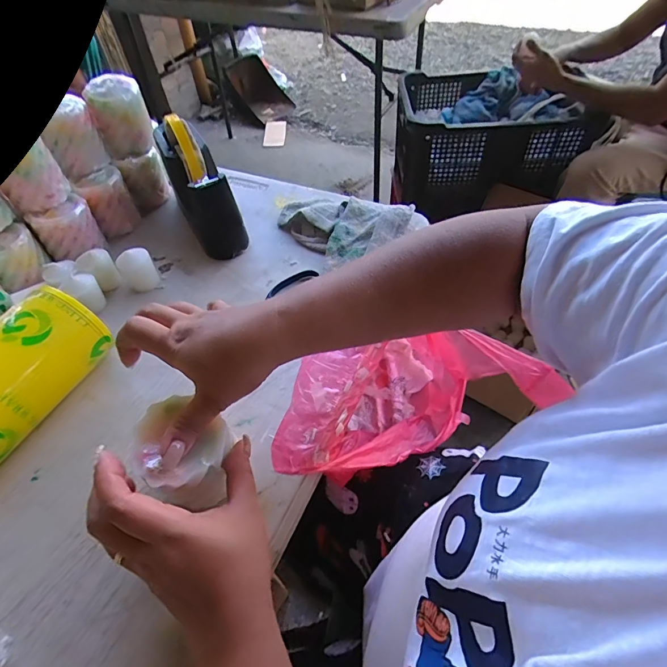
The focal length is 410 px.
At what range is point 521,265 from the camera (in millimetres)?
280

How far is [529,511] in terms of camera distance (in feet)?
0.65

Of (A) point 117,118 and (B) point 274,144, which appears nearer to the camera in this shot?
(A) point 117,118

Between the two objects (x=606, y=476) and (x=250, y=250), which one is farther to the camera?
(x=250, y=250)

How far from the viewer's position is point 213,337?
0.913 feet

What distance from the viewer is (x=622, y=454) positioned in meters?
0.19

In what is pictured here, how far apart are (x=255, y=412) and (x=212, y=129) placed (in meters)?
2.61

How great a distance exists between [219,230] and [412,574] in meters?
0.42

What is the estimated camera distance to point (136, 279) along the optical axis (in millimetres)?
493

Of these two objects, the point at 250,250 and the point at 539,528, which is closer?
the point at 539,528

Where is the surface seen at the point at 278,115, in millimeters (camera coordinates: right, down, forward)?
(-351, -1383, 2589)

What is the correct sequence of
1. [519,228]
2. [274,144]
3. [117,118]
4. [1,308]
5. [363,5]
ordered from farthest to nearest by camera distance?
[274,144]
[363,5]
[117,118]
[1,308]
[519,228]

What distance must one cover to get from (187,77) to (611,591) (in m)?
2.84

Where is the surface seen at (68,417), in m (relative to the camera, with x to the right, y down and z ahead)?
(-0.258, 0.082, 0.397)

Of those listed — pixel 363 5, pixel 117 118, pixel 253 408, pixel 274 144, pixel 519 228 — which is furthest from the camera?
pixel 274 144

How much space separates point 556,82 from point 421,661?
4.323 ft

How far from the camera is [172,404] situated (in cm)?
30.8

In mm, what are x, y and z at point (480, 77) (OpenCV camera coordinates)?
(447, -776, 1240)

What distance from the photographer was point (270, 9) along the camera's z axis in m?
1.39

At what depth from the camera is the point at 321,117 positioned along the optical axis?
255.8 cm

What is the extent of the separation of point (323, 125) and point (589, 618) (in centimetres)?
272.9

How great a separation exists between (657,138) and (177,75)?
236.0cm

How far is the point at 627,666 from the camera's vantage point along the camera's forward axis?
0.14 m
